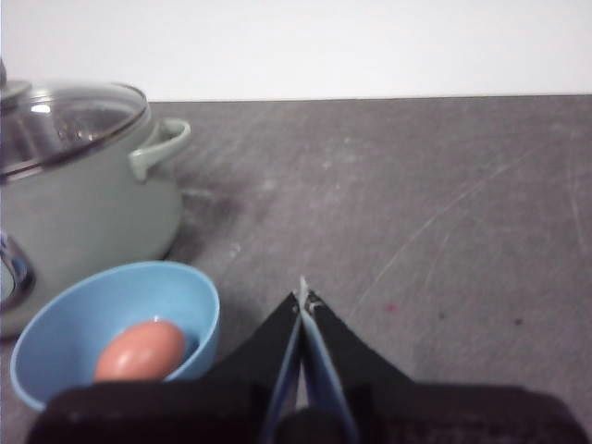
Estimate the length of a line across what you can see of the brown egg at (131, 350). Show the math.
True span ≈ 5.0 cm
Opposite edges: (103, 351), (184, 349)
Span in the image = sqrt((184 - 103)^2 + (351 - 349)^2) = 81 px
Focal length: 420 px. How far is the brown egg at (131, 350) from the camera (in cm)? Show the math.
Depth = focal length * true span / span in the image = 420 * 5.0 / 81 = 25.9 cm
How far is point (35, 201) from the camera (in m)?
0.267
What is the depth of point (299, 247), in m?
0.397
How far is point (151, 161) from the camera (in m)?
0.317
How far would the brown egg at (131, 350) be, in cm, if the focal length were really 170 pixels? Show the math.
Depth = focal length * true span / span in the image = 170 * 5.0 / 81 = 10.5 cm
